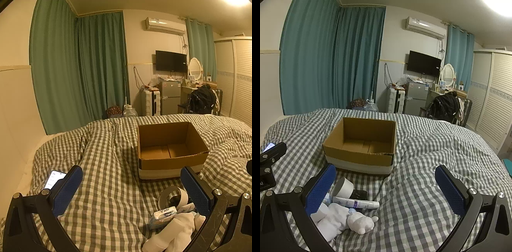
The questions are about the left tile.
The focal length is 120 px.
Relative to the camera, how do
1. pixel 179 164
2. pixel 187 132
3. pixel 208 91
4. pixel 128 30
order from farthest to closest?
pixel 128 30 → pixel 208 91 → pixel 187 132 → pixel 179 164

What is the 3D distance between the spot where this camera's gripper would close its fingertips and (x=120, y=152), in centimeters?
33.1

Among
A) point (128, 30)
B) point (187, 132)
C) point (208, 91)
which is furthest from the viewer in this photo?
point (128, 30)

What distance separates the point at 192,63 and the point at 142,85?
52.44 inches

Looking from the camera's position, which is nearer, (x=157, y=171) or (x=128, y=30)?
(x=157, y=171)

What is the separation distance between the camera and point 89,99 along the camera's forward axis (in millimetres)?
2330

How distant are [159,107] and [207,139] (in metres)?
1.722

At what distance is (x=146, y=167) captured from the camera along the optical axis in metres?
0.316

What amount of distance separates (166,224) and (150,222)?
0.043m

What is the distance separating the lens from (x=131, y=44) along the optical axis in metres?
2.014

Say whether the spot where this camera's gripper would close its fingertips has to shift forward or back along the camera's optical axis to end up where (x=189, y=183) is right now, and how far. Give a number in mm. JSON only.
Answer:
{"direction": "back", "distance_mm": 45}

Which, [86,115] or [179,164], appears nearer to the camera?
[179,164]

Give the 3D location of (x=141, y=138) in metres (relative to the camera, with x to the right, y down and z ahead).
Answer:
(0.066, 0.053, 0.486)

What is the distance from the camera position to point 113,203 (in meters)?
0.232

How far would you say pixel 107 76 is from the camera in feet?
7.467

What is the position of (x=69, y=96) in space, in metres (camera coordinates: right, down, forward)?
(-0.764, -0.406, 1.466)

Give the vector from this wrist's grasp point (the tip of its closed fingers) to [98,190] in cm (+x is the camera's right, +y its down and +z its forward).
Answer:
(-7.2, 10.8, 11.9)

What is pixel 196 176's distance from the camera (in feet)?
0.261

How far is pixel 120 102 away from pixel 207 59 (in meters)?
2.438

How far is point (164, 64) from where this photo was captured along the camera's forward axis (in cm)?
214.6

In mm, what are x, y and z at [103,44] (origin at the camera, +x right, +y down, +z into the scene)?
(-483, -1663, 1993)

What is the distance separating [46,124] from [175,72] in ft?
8.218

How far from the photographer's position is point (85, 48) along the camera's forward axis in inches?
76.47

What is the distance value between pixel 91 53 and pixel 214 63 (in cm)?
293.5

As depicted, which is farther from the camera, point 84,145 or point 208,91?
point 208,91

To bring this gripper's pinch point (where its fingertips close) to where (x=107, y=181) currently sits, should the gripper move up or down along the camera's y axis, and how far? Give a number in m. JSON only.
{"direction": "down", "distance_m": 0.102}

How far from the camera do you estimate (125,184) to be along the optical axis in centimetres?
31.4
